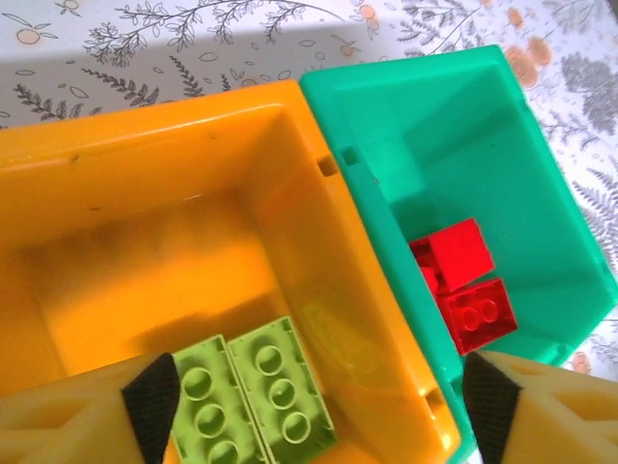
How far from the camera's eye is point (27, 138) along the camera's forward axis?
0.313ft

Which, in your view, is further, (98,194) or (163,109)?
(98,194)

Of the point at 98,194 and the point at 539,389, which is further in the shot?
the point at 98,194

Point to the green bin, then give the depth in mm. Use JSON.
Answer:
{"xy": [455, 134], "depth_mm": 213}

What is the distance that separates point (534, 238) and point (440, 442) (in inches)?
4.89

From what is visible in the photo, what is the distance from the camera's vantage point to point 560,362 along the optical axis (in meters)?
0.202

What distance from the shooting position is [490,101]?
0.189m

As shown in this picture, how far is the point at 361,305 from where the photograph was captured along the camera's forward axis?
133 mm

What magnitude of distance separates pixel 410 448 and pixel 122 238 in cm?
14.7

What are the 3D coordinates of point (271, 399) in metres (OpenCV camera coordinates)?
(-0.018, 0.074, 0.166)

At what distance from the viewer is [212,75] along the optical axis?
208 mm

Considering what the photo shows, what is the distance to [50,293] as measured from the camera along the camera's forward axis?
152 millimetres

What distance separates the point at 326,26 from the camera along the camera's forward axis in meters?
0.250

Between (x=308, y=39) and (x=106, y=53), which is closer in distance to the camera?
(x=106, y=53)

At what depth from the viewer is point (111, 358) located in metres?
0.156

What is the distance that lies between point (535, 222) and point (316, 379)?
13.9 centimetres

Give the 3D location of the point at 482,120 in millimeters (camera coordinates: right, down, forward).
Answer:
(90, -59, 197)

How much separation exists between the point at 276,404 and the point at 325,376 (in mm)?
27
